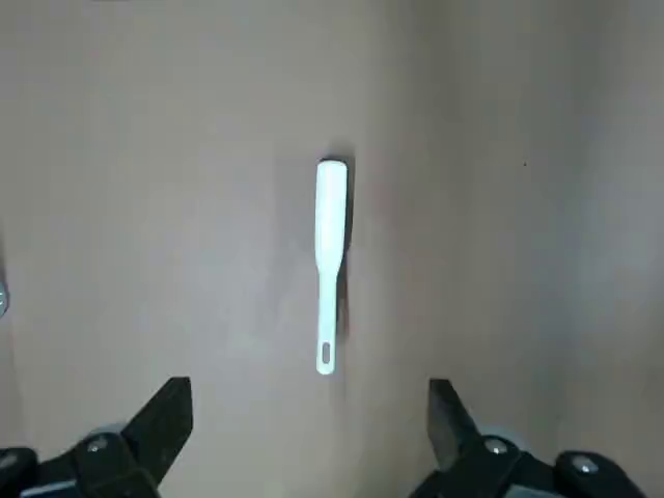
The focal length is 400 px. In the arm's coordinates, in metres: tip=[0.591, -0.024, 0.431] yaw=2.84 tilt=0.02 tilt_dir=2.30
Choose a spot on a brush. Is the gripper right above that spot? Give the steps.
Brush: at (329, 261)
Where the gripper would land: (326, 253)
Gap right in the image: about 0.004 m
Gap up in the image: about -0.011 m
Image right, in the arm's axes = (cos(yaw), sin(yaw)) = (cos(2.84), sin(2.84)) = (-0.955, 0.297)
Image up, in the arm's axes = (-sin(yaw), cos(yaw)) = (-0.297, -0.955)
Move = gap right * image right + gap up * image up = 0.004 * (-0.955, 0.297) + (-0.011) * (-0.297, -0.955) = (-0.001, 0.012) m
Target = tip + move = (0.591, -0.024) + (-0.001, 0.012) = (0.590, -0.012) m
Distance to move = sqrt((-0.001)^2 + 0.012^2) = 0.012 m
Lined up (within 0.02 m)? 0.012 < 0.02, so yes
